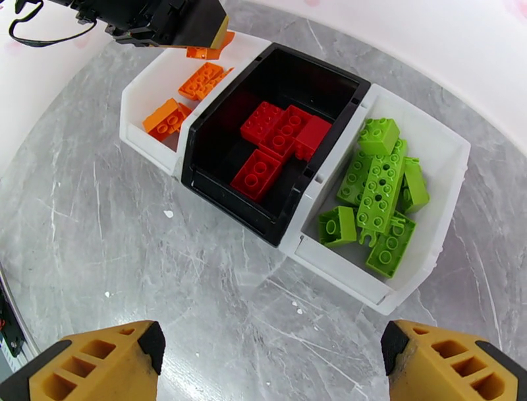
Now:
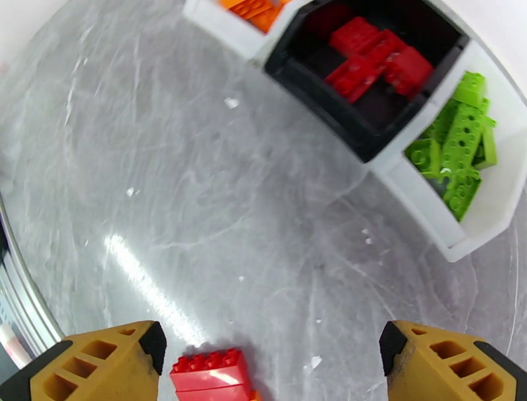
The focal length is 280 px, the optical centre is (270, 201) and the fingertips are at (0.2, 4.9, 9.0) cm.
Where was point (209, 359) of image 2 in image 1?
out of view
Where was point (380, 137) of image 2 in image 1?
[278, 224]
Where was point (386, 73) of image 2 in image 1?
[295, 151]
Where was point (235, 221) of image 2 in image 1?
[184, 310]
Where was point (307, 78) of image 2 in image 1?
[214, 184]
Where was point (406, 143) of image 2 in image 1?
[302, 223]
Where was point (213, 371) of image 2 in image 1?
out of view
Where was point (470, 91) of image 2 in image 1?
[375, 142]
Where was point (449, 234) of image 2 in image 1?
[373, 292]
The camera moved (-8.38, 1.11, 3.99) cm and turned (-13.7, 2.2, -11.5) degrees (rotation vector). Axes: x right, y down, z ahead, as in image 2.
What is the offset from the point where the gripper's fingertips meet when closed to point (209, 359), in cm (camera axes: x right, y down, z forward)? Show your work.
In image 1: out of view, so can't triangulate
Depth by eye ≈ 19.9 cm
Right of the camera ≈ -5.0 cm
Down from the camera ≈ 13.2 cm
From the fingertips = (right, down, depth) − fingertips = (-5.0, 13.2, 19.9) − (0.2, 4.9, 9.0) = (-5.2, 8.3, 10.9) cm
Is that point where the fingertips would close? no
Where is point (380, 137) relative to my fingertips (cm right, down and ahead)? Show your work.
In image 1: (278, 224)
Lens distortion: too large to triangulate
Depth by eye ≈ 19.5 cm
Right of the camera ≈ 8.3 cm
Down from the camera ≈ -4.8 cm
From the fingertips = (right, down, depth) − fingertips = (8.3, -4.8, 19.5) − (0.2, 4.9, 9.0) = (8.1, -9.7, 10.5) cm
Is that point where the fingertips would close? no
